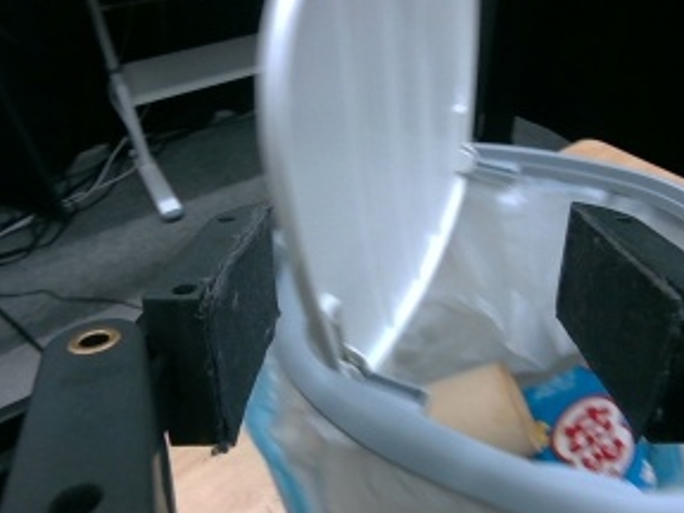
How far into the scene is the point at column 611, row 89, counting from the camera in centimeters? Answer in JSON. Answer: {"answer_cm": 138}
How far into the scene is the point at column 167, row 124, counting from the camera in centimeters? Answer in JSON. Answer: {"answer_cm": 221}
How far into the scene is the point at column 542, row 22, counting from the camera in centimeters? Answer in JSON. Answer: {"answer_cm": 155}
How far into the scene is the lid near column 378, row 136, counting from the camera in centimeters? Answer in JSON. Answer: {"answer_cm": 18}
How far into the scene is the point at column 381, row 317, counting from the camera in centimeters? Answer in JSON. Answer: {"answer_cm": 20}
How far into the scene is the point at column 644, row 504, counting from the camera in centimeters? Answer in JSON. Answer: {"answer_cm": 13}
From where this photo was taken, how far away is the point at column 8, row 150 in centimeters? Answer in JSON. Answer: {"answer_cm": 149}
